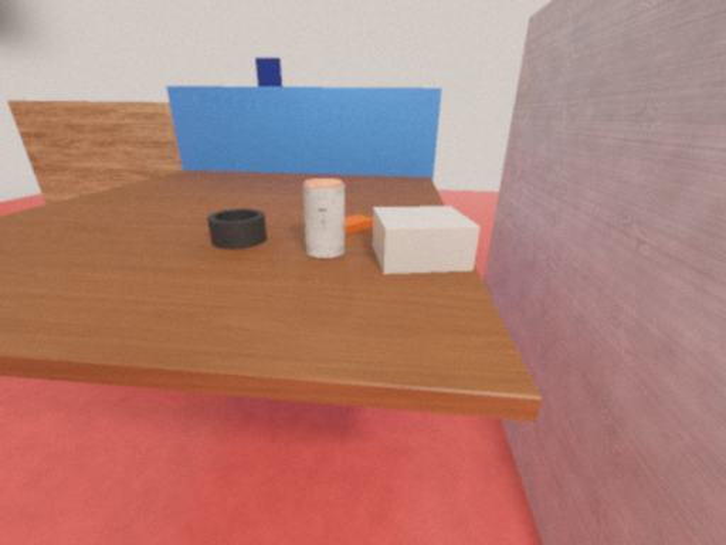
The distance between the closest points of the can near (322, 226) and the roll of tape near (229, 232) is 9.8 centimeters.
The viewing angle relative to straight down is 66°.
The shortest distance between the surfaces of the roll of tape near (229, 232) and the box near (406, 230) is 20.2 centimeters.
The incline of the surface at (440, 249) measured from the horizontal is 90°.
